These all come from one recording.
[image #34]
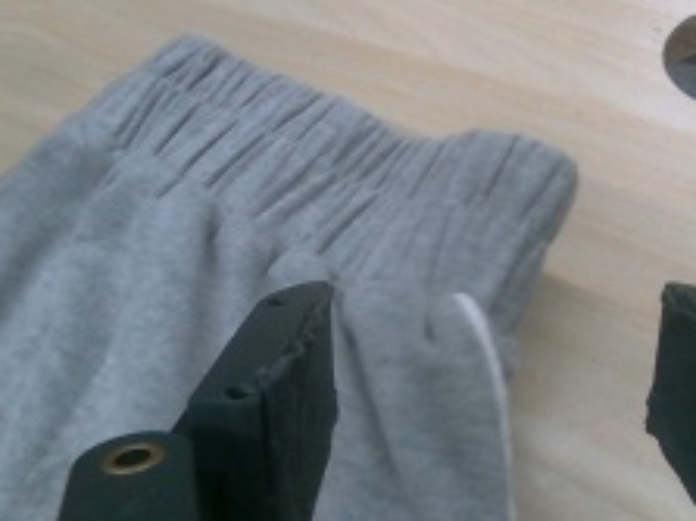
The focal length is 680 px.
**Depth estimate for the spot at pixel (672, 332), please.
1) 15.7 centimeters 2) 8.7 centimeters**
2

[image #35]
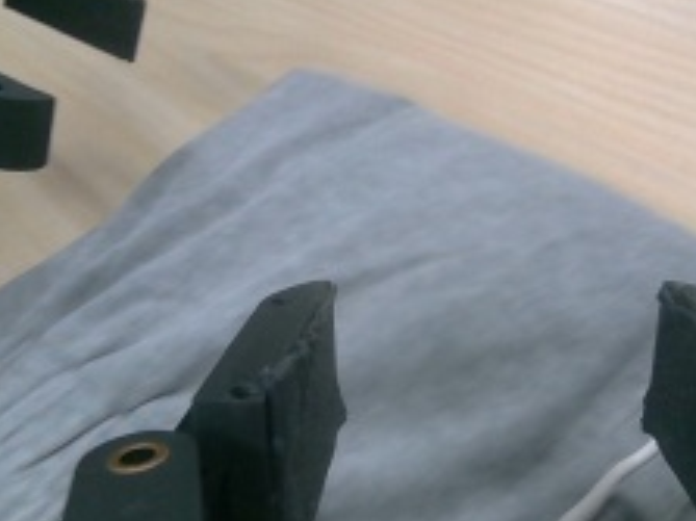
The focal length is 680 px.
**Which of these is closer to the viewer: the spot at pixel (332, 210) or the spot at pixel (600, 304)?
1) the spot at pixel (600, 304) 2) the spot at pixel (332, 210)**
1

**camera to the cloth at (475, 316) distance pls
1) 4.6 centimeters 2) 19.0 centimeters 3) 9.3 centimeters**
2

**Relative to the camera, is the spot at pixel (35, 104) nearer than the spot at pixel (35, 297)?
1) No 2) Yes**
2

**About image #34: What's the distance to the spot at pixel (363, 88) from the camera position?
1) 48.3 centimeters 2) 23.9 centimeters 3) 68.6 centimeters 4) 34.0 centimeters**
2

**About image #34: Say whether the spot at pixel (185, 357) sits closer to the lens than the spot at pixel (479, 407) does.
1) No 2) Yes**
1

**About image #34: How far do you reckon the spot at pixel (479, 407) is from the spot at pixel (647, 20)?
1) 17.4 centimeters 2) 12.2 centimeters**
1

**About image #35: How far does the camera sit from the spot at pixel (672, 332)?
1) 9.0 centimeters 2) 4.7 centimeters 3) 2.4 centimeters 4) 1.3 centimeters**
1

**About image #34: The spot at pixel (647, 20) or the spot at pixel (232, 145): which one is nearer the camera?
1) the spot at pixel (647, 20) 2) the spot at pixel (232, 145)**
2

